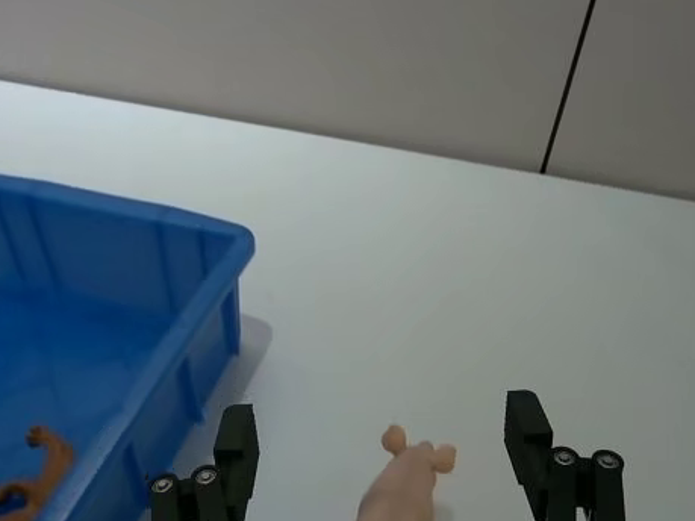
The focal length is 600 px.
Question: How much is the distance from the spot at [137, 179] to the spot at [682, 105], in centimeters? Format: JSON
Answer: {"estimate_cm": 42.7}

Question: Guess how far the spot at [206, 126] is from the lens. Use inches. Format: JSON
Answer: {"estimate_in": 21.1}

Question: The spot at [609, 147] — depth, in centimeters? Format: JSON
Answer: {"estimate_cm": 48.8}

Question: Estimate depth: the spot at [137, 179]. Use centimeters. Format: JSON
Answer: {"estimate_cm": 46.6}

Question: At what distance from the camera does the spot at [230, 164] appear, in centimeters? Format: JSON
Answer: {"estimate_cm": 49.2}

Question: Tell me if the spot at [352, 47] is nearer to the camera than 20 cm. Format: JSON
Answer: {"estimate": false}

